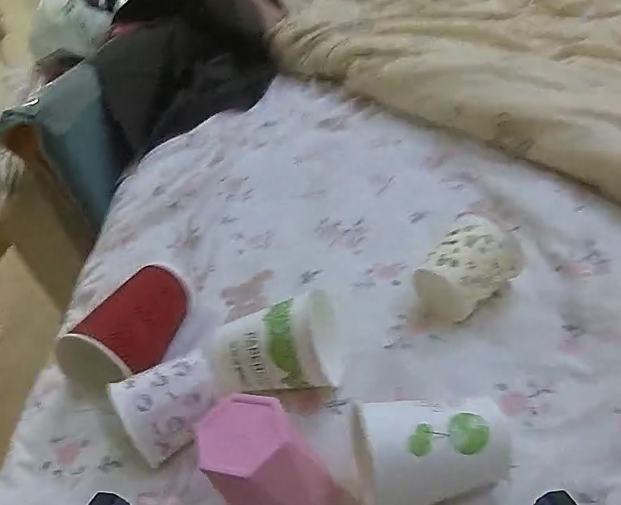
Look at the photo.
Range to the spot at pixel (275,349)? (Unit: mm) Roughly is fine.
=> 323
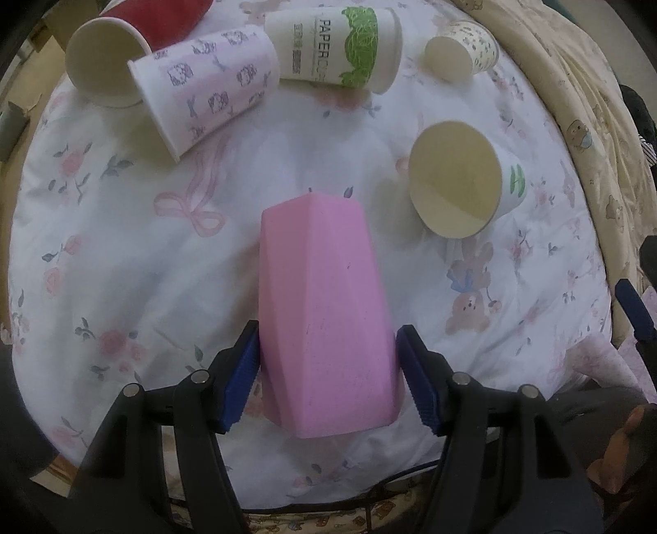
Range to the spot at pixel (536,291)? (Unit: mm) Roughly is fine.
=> 197
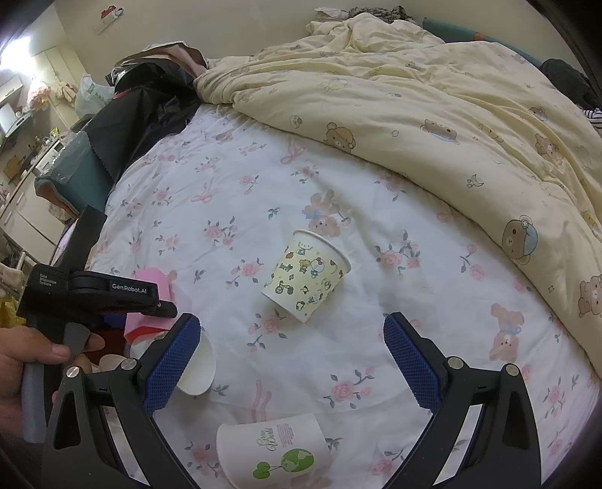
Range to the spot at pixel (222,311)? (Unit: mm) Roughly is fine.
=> 257
